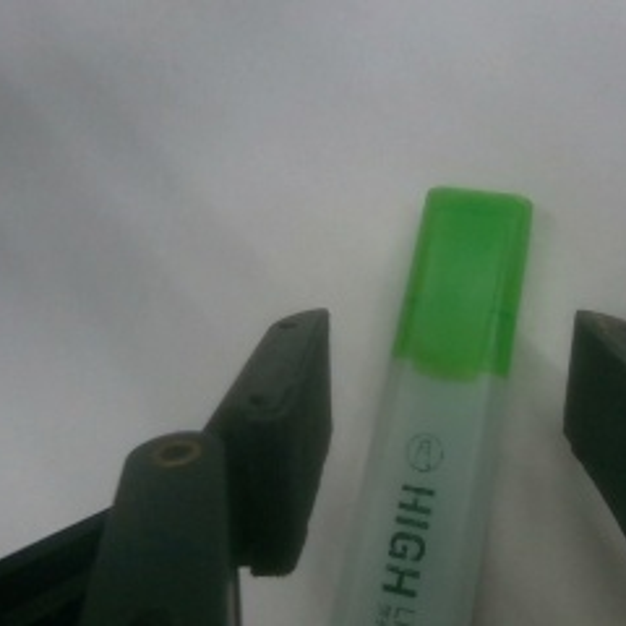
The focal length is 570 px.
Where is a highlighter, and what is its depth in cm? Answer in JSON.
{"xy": [462, 280], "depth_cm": 11.2}
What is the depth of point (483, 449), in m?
0.102
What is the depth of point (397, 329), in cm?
11.4
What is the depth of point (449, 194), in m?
0.120
